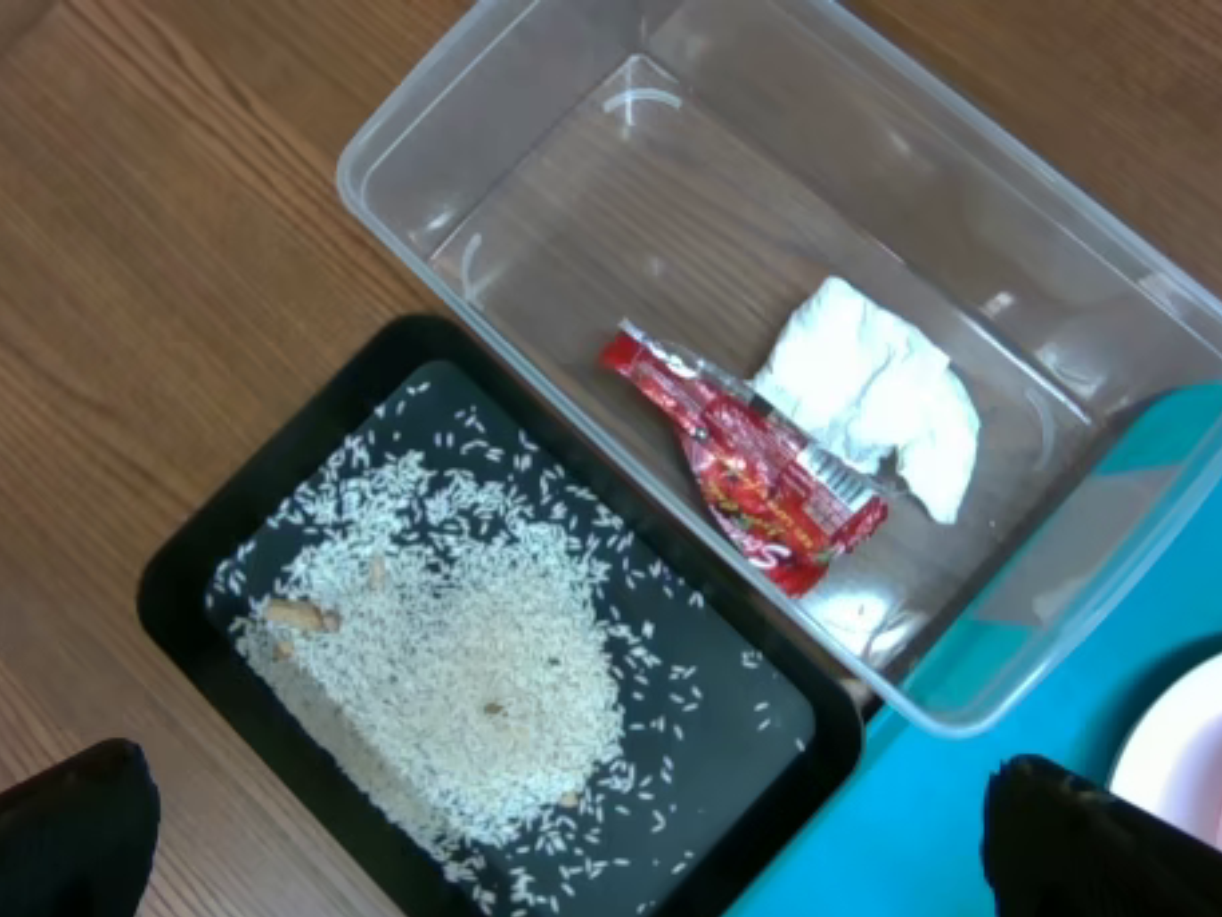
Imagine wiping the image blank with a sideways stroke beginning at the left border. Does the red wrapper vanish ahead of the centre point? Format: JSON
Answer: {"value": "no"}
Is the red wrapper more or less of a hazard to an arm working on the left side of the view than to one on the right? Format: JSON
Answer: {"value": "less"}
